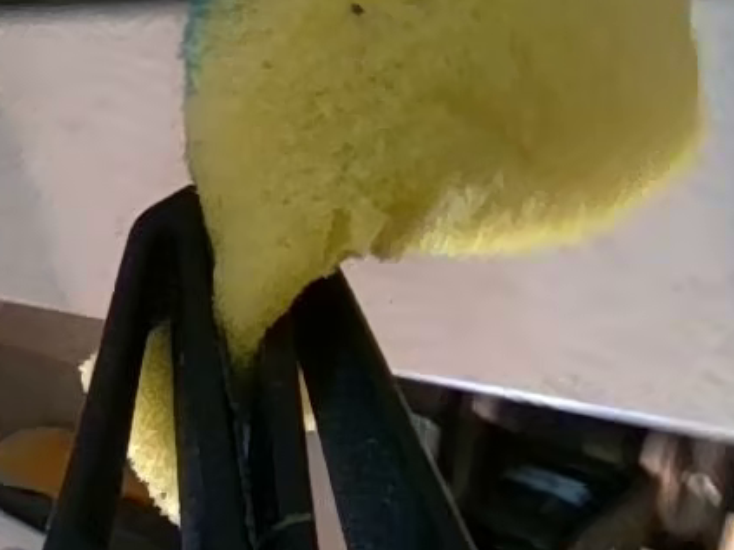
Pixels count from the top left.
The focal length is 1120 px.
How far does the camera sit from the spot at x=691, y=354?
Around 27.5 cm.
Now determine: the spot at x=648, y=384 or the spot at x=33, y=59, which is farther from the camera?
The spot at x=33, y=59 is the farther one.
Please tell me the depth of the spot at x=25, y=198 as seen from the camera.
Maybe 36.8 cm.
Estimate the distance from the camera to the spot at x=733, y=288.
Around 26.7 cm.
